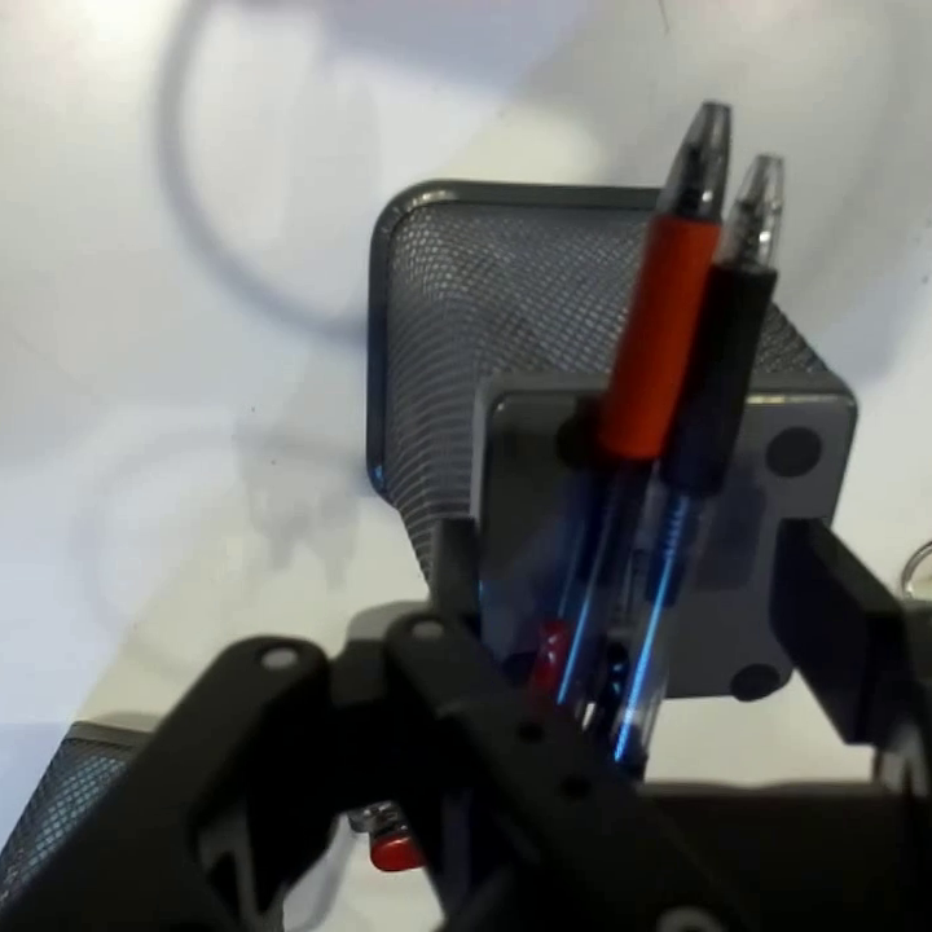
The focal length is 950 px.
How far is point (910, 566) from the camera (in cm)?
32.4
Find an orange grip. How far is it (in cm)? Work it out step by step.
Pixel: (653, 351)
Edges: (625, 457), (688, 221)
Size in the image = √((688 − 625)² + (457 − 221)²) = 244 px
Physical size ≈ 3.8 cm
Distance from the camera = focal length × physical size ÷ size in the image = 950 × 3.8 ÷ 244 = 14.8 cm
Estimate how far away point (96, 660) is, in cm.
30.1
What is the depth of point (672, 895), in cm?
7.2
